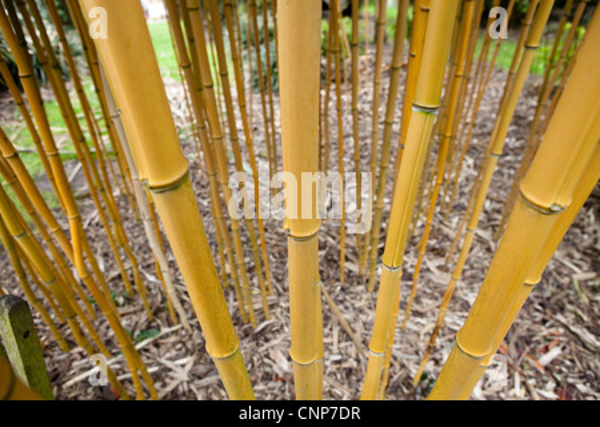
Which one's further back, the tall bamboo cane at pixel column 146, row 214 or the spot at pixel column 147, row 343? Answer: The spot at pixel column 147, row 343
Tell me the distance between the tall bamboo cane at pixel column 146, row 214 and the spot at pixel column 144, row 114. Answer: 28.5 in
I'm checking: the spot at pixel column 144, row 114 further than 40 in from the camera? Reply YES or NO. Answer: NO
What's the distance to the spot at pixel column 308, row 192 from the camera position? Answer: 21.8 in
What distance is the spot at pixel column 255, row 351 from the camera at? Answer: 52.0 in
